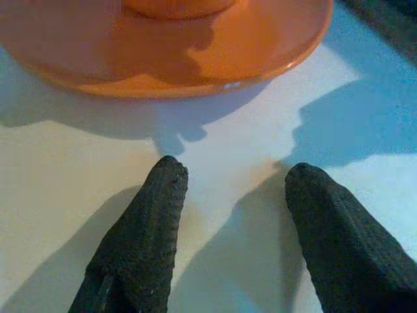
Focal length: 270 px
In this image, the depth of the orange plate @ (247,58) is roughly 143 mm.
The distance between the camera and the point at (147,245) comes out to 62 mm.
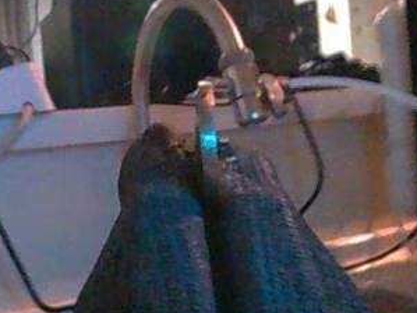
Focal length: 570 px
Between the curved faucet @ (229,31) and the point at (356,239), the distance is 458 mm.
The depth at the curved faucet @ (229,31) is 396 mm.
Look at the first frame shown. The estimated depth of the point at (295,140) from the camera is 126 mm.
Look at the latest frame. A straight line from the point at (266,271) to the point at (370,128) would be 735 mm long.
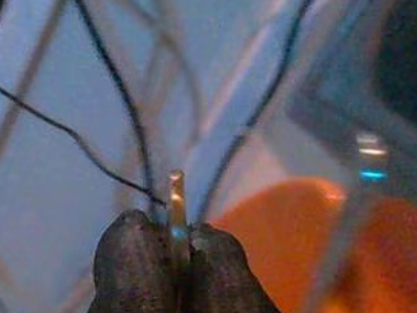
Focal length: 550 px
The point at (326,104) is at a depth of 378 mm.
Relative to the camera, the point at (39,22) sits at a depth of 441 mm.
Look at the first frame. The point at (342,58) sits 159 mm from the camera.
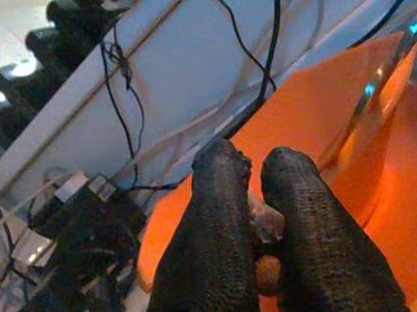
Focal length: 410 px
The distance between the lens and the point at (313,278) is 62 mm.
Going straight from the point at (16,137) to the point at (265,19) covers 485 mm.
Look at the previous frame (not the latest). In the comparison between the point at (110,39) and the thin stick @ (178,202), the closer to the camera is the thin stick @ (178,202).
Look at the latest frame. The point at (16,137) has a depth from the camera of 715 mm.
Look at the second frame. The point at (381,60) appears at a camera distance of 648 mm.
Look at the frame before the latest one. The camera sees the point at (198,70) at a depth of 484 mm.
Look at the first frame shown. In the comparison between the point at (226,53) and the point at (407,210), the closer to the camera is the point at (407,210).
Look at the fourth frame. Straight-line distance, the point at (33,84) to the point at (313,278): 698 mm.
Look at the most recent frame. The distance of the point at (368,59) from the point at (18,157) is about 595 mm.
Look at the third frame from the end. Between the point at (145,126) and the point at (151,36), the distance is 89 mm.
